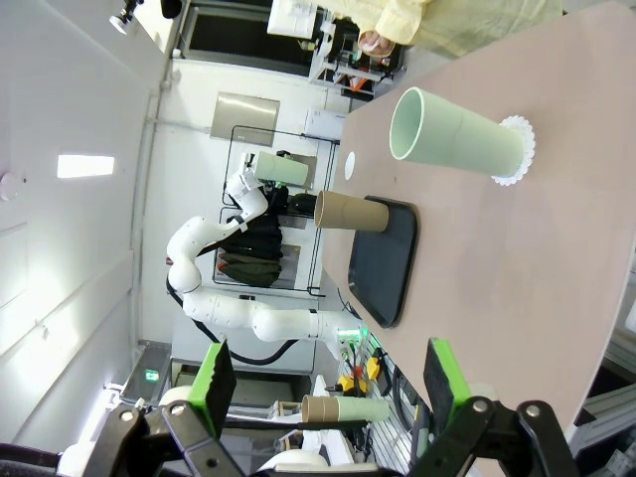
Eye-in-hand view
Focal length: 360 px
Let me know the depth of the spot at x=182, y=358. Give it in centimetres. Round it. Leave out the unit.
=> 458
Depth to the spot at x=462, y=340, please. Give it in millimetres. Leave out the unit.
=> 487
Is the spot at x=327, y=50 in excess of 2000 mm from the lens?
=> yes
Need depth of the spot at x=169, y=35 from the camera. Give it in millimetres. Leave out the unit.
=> 3822
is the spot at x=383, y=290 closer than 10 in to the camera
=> no
